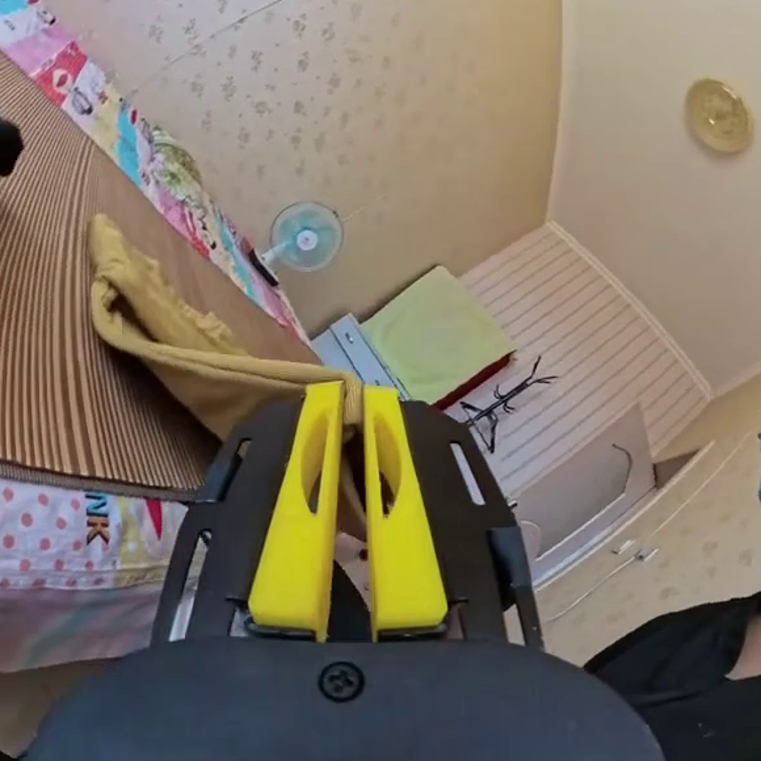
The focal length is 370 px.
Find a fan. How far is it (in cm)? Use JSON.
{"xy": [307, 234], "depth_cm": 163.7}
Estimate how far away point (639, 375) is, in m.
2.292
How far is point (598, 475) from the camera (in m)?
2.035
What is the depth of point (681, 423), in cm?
210.9
